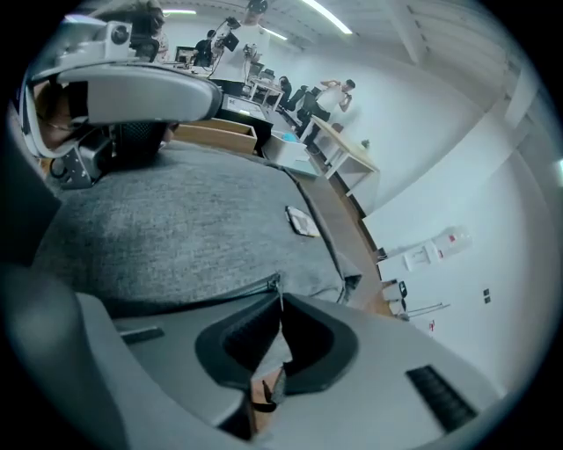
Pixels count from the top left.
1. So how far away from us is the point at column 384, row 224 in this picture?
Depth: 68.1 inches.
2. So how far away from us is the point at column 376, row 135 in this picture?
Depth: 69.9 inches.
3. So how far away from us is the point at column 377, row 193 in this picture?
Depth: 78.1 inches.
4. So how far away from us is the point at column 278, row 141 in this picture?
Depth: 13.6 inches.
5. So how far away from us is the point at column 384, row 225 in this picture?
Depth: 68.2 inches.
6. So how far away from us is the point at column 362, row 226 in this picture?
Depth: 81.5 inches.
